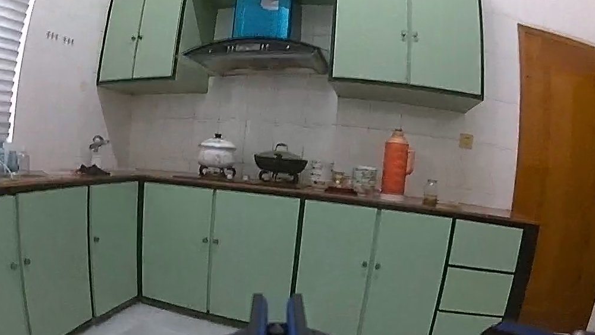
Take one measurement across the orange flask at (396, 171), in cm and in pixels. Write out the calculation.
Physical span ≈ 31.3 cm
Edge pixels: (394, 194), (401, 130)
Span in the image = √((401 − 394)² + (194 − 130)²) = 64 px
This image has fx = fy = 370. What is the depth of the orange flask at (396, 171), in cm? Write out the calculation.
Depth = focal length × physical span ÷ span in the image = 370 × 31.3 ÷ 64 = 181.0 cm
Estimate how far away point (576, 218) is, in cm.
181.7
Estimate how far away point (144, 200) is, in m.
2.002
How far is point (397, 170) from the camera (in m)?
1.666
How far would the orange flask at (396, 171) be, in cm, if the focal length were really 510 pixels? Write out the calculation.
Depth = focal length × physical span ÷ span in the image = 510 × 31.3 ÷ 64 = 249.4 cm
